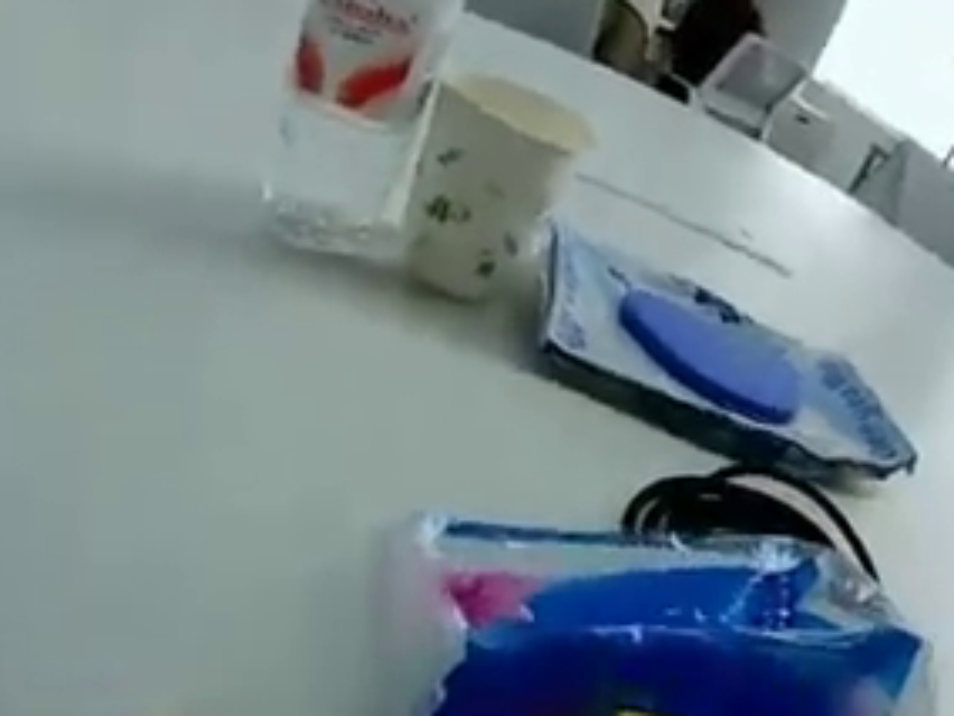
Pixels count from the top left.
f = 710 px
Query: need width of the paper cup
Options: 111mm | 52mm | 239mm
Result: 52mm
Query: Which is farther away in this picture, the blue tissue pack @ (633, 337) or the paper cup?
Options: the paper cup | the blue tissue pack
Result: the blue tissue pack
